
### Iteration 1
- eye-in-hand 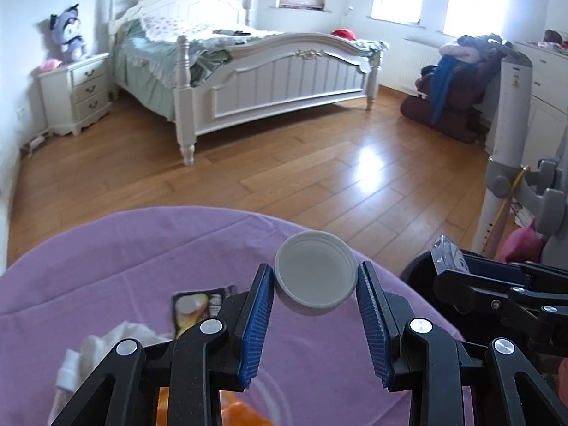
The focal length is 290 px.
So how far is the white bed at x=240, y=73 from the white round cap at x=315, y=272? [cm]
160.2 centimeters or so.

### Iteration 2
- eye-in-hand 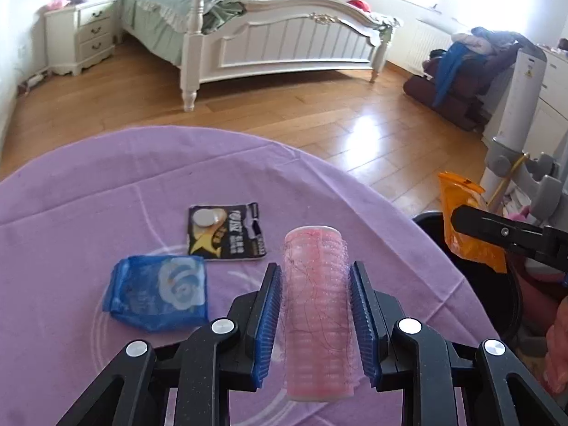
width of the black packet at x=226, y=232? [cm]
6.3 centimeters
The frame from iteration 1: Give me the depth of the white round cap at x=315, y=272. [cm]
About 11.7 centimeters from the camera.
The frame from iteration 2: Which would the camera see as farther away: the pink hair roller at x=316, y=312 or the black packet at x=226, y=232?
The black packet is more distant.
